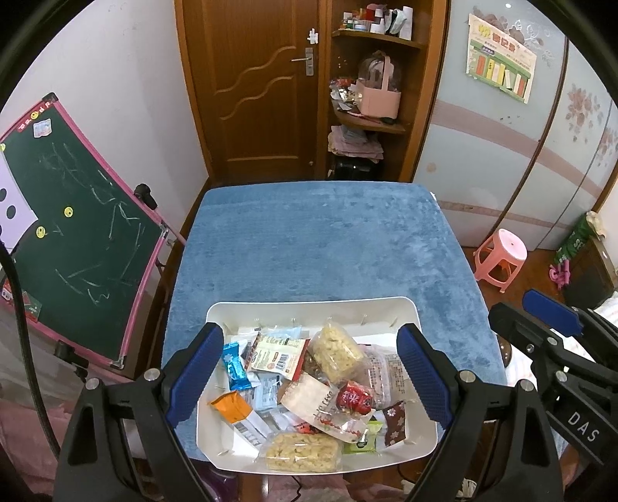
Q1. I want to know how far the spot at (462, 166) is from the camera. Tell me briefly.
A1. About 0.907 m from the camera.

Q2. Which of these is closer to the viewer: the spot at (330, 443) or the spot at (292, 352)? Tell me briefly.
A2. The spot at (330, 443) is nearer.

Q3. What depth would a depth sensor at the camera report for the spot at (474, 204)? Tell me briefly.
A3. It's about 1.094 m away.

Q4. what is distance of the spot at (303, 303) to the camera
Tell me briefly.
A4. Looks like 0.339 m.

